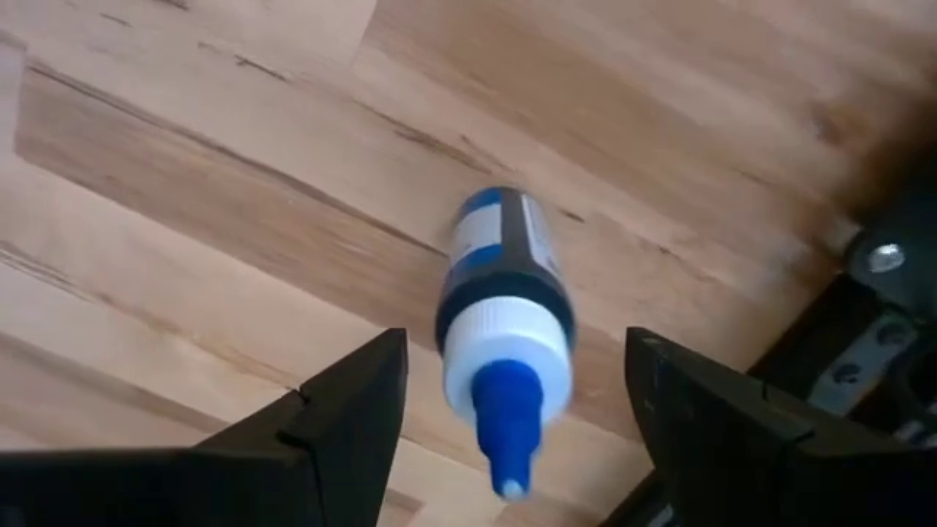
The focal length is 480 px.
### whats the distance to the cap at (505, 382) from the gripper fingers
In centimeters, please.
It's 2.2 centimeters.

